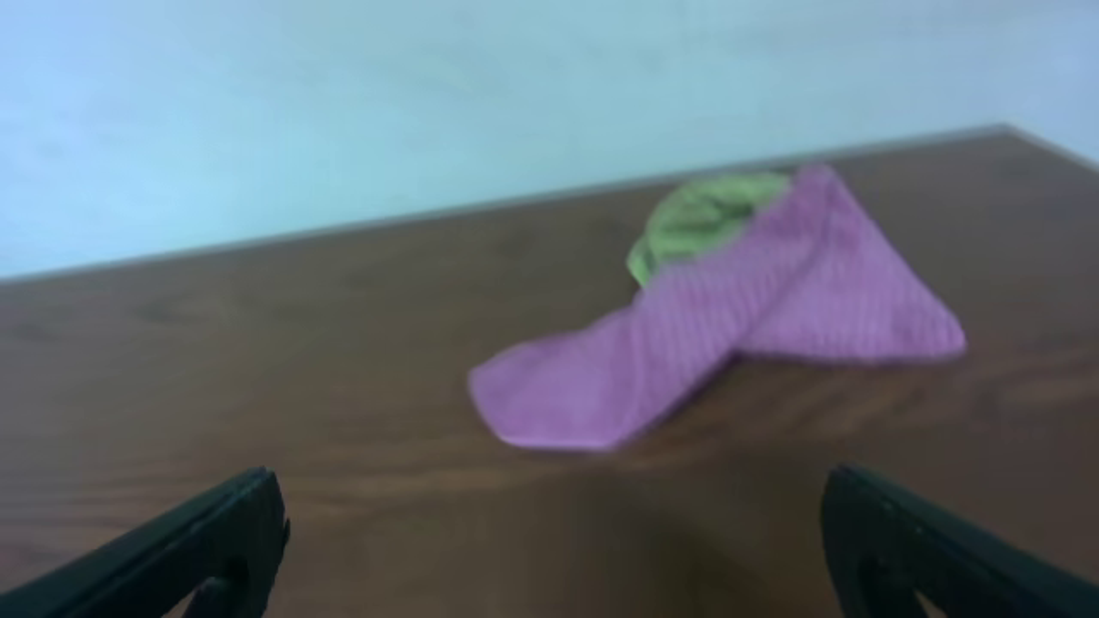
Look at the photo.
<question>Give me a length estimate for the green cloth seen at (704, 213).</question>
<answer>Looks like 4.7 in.</answer>
